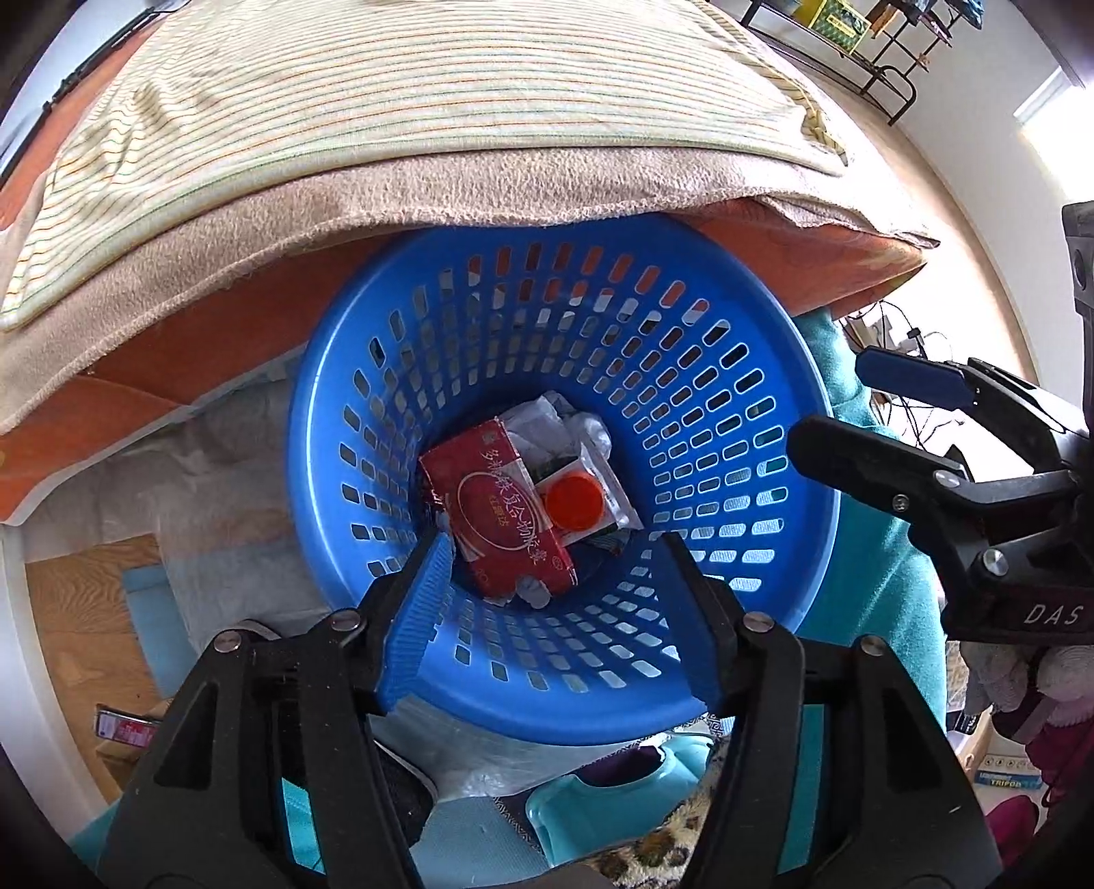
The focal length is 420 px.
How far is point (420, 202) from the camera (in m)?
0.104
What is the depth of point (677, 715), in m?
0.126
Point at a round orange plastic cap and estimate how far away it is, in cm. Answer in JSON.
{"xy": [575, 498], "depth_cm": 32.1}
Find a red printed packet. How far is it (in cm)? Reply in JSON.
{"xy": [476, 473], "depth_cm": 32.4}
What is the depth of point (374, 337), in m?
0.177
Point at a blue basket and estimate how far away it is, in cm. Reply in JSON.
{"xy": [636, 316], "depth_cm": 26.1}
